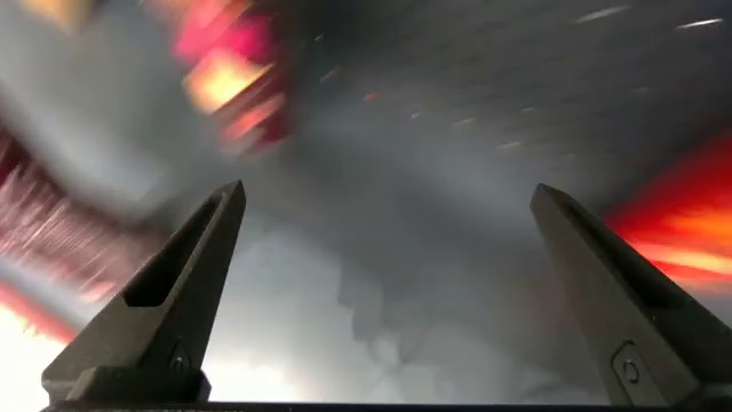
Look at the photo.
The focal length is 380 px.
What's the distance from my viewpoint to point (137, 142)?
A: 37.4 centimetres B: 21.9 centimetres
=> A: 37.4 centimetres
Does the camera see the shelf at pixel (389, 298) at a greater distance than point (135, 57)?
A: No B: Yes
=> A: No
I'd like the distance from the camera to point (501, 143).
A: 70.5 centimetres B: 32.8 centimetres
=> B: 32.8 centimetres
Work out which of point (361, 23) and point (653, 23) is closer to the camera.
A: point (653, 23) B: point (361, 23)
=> A: point (653, 23)
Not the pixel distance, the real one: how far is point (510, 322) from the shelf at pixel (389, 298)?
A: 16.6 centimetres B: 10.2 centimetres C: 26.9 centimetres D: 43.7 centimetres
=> B: 10.2 centimetres
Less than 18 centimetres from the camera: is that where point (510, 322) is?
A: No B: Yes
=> A: No
